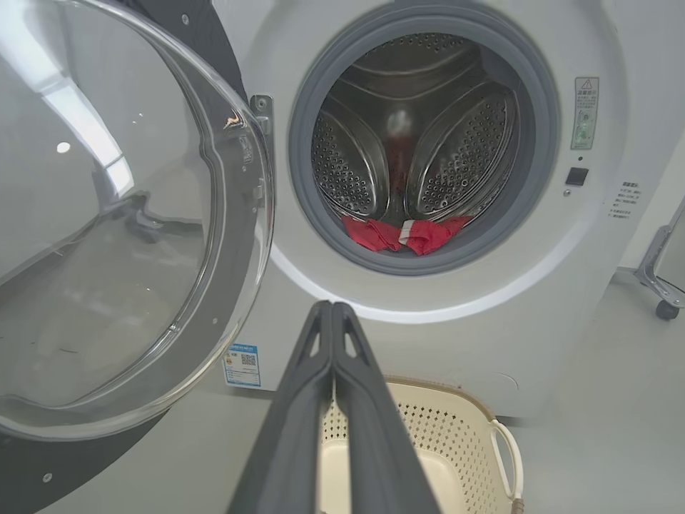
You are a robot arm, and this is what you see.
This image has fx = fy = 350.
Looking at this photo, is point (132,325) farther from the camera than point (658,354)? Return a boolean.

False

Determine the distance from point (132,325) to point (650,312). Give it in centimetres.

~128.9 centimetres.

If you measured from the camera, would point (525,419) or point (270,340) be closer?

Point (270,340).

Find the depth of point (650,312). Give it in centimetres.

~101.2 centimetres.

Figure out whether point (201,316) or point (582,360) is nearer the camera.

Point (201,316).

